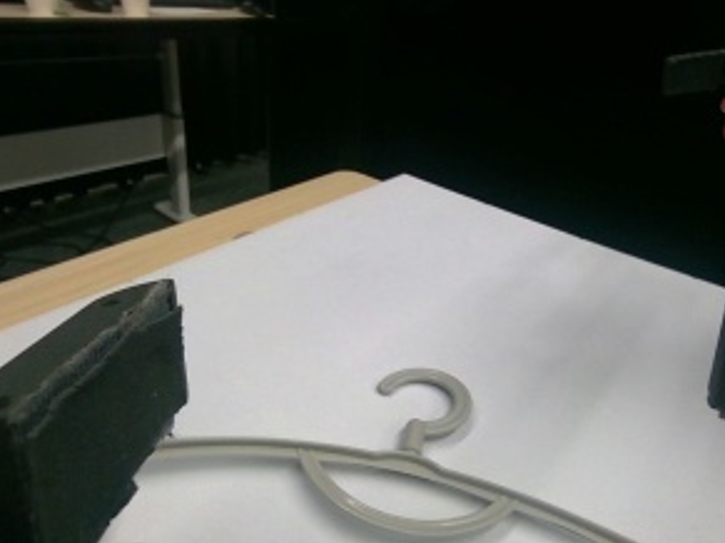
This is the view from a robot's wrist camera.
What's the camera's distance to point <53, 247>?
about 181.0 centimetres

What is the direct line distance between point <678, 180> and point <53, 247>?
about 180.0 centimetres

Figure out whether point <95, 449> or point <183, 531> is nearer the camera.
point <95, 449>

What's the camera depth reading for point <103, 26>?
about 110.9 centimetres

